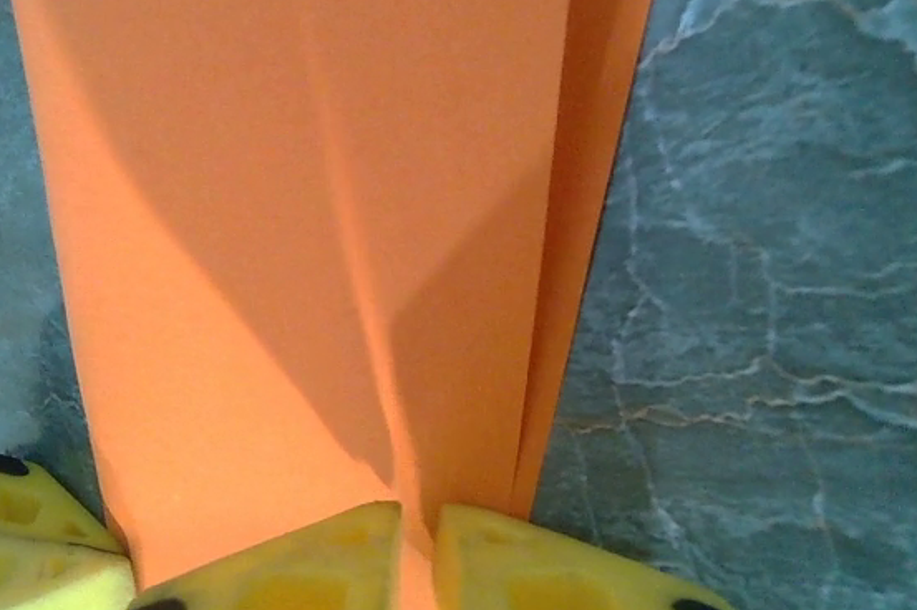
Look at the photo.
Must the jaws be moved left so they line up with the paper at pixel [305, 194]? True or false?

true

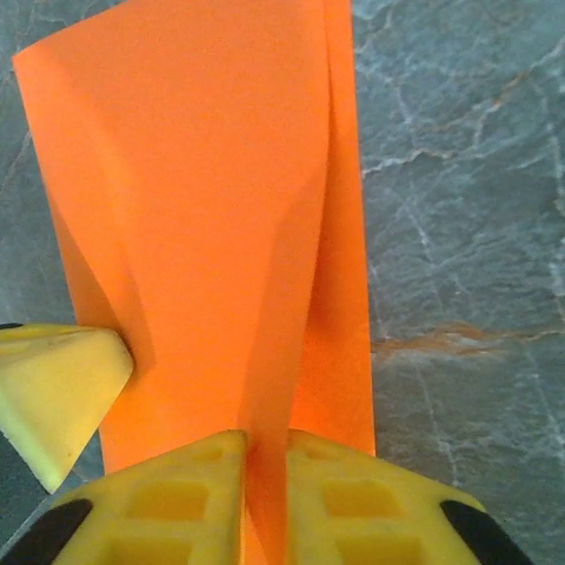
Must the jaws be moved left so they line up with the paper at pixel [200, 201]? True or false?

true

